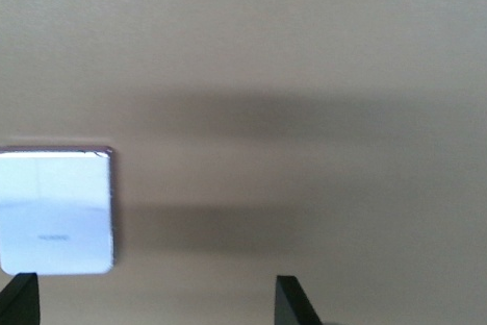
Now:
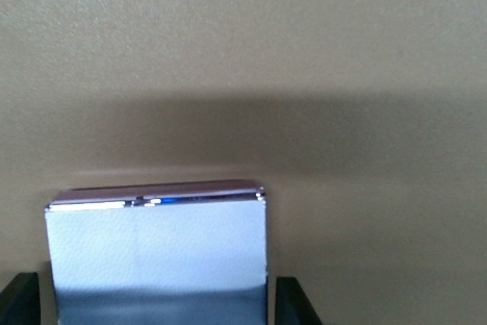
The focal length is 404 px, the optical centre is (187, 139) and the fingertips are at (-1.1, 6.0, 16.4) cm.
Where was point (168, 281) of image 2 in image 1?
[54, 197]
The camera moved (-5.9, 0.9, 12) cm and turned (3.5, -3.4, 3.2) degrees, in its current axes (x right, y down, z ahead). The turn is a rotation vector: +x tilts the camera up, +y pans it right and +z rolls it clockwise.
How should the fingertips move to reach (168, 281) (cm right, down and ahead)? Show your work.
In image 1: (54, 197)
Lens distortion: small
With the camera's turn undone = (54, 197) rotated by (-3.5, 3.4, -3.2) degrees = (83, 228)
Disparity in x = 83 - 168 = -85 px
Pixels from centre = 83 - 187 = -104 px
Depth = (focal length · move right - pixels from centre · move ahead) / disparity = (404 · (-5.9) - (-104) · 12) / (-85) = (-2383.6 - (-1248)) / (-85) = -1135.6 / (-85) = 13.4 cm
Right of the camera = (x - centre x) · depth / focal length = (168 - 187) · 13.4 / 404 = -0.6 cm
Down from the camera = (y - centre y) · depth / focal length = (281 - 139) · 13.4 / 404 = 4.7 cm
From the fingertips = (right, down, depth) - fingertips = (-0.6, 4.7, 13.4) - (-1.1, 6.0, 16.4) = (0.5, -1.3, -3.0) cm
Between the fingers? maybe
